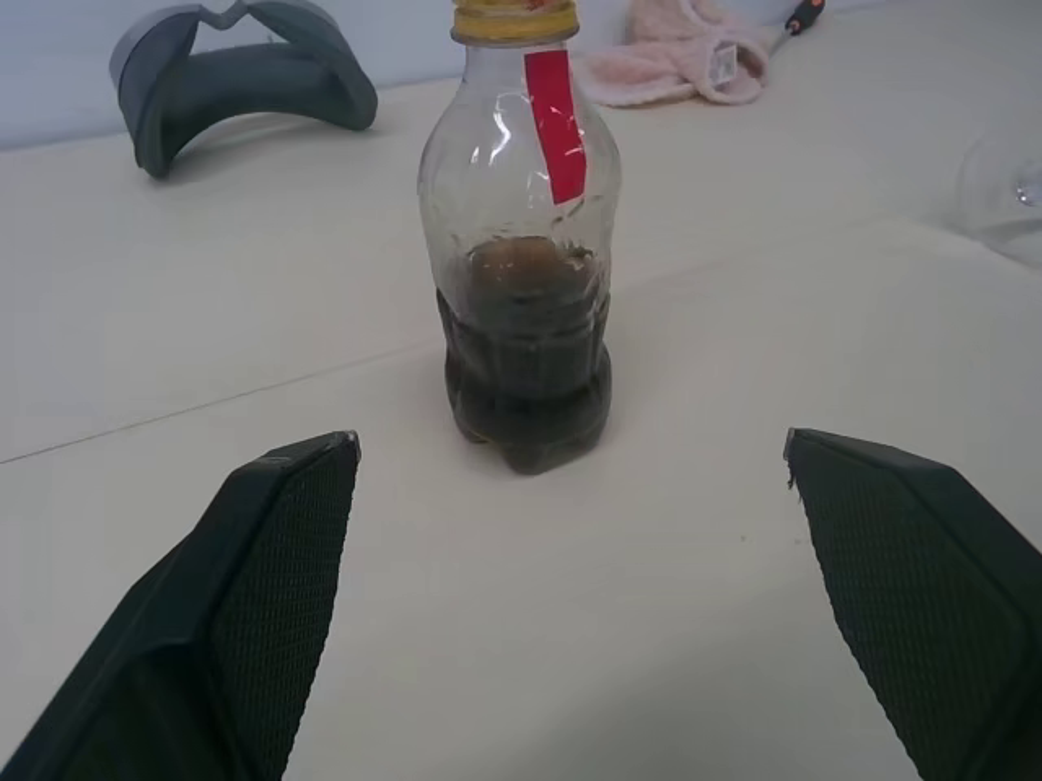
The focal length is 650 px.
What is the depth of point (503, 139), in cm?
17.8
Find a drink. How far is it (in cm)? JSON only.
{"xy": [526, 357], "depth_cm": 21.1}
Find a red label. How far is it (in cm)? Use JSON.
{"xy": [544, 65], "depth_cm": 16.9}
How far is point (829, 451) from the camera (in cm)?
9.0
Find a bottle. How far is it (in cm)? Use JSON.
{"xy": [518, 170], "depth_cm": 18.0}
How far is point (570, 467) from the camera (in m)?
0.238
